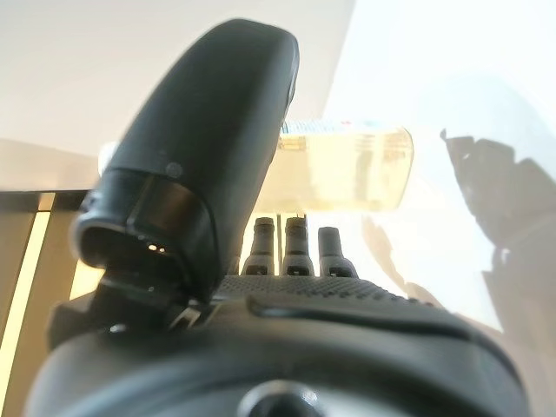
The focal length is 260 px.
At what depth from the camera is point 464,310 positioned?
11.3 cm

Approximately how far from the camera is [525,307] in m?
0.087

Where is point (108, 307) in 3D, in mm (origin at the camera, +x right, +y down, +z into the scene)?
(-31, 21, 55)

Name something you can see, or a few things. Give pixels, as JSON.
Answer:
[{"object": "bottle", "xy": [347, 169]}]

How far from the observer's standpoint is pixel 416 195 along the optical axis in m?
0.150

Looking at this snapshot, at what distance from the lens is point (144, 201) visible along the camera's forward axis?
0.159ft

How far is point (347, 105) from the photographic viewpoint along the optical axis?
0.272m

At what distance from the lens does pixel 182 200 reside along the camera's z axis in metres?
0.050

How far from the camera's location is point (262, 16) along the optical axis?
0.262m

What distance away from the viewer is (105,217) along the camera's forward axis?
4.8cm
